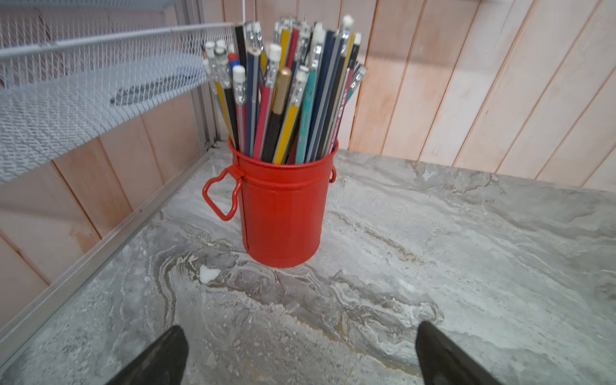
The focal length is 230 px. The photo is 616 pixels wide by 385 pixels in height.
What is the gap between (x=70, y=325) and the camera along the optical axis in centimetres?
17.8

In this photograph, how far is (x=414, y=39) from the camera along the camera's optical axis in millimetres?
359

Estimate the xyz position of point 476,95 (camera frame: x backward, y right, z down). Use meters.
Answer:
(-0.385, 0.268, -0.144)

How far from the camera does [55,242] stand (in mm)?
207

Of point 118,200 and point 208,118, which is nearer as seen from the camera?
point 118,200

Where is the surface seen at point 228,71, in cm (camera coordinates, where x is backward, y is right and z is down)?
(-14.4, -4.9, -6.9)

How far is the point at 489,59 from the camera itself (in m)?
0.36

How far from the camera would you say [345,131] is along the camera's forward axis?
44.2cm

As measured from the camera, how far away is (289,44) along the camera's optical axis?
13.9 centimetres

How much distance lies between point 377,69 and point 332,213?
0.24 m

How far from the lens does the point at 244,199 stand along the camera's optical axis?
204 millimetres

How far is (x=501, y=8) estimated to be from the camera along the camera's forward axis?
0.33m

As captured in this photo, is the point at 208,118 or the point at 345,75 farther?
the point at 208,118

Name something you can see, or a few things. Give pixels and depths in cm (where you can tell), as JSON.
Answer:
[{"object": "red pencil cup", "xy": [280, 211], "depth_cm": 19.5}, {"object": "white mesh rack", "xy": [64, 96]}]

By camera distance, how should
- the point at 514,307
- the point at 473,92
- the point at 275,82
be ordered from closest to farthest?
the point at 275,82 < the point at 514,307 < the point at 473,92

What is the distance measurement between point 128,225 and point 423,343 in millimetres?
309

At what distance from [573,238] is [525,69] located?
9.14 inches

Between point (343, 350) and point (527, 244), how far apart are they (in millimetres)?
274
